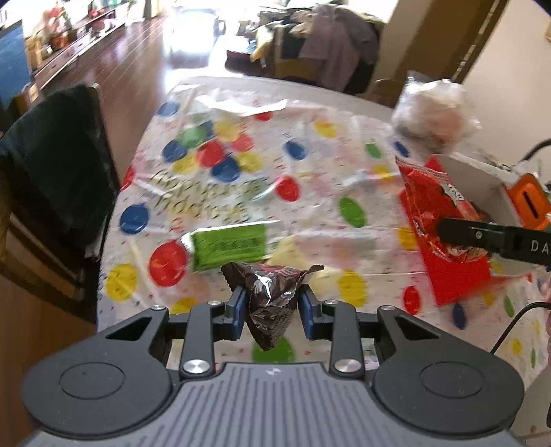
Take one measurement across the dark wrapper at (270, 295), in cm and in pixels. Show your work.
True span ≈ 4.9 cm
Opposite edges: (269, 349), (272, 265)
Apparent span = √((272 - 269)² + (349 - 265)²) = 84 px
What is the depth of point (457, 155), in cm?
61.6
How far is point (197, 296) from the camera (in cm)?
25.4
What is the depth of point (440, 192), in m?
0.176
